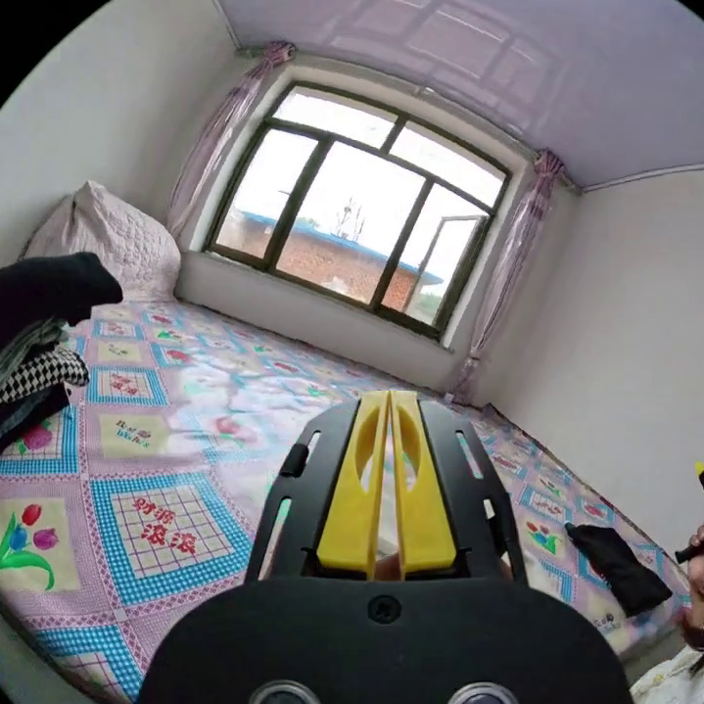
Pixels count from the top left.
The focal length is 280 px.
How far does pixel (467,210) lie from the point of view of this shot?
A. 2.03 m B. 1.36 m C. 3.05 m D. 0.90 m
A. 2.03 m
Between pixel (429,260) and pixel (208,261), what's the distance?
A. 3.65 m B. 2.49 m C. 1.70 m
C. 1.70 m
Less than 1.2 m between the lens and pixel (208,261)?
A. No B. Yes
A. No
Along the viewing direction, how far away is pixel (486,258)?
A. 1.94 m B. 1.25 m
A. 1.94 m
